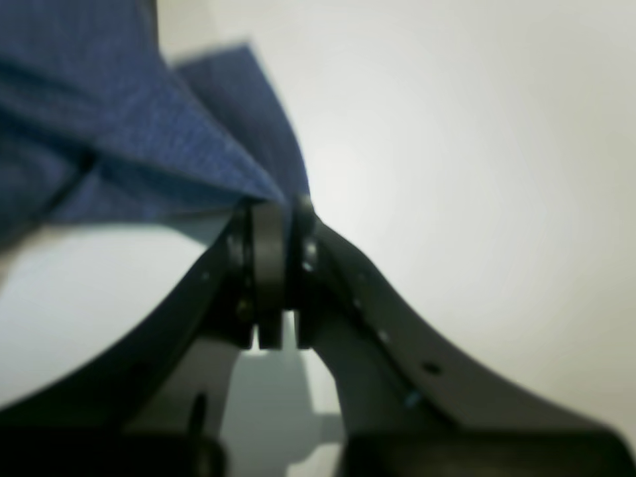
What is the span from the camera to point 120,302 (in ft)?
0.547

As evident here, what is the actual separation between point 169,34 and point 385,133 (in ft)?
0.389

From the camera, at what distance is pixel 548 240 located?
203 millimetres

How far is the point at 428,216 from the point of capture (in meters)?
0.193

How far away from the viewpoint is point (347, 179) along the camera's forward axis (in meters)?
0.187

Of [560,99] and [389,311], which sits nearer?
[389,311]

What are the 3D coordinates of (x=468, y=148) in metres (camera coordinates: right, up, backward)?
(0.080, 0.048, -0.198)

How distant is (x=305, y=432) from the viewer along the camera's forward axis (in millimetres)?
178

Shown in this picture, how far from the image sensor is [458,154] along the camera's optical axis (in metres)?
0.197

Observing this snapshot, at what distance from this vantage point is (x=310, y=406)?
0.178m

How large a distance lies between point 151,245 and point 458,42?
192mm

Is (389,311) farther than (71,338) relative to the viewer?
No

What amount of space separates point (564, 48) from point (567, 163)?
0.217ft

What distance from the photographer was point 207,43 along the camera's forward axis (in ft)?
0.583

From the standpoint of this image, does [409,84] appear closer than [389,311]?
No

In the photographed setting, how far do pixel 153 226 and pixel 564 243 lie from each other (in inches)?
8.49

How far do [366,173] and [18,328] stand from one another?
18.1 centimetres

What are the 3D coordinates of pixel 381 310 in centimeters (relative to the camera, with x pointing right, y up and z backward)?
(1.2, -1.4, -7.1)

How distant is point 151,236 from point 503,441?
0.163 m

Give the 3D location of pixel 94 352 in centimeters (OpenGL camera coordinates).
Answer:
(-10.4, -5.3, -16.4)

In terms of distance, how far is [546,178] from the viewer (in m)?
0.204
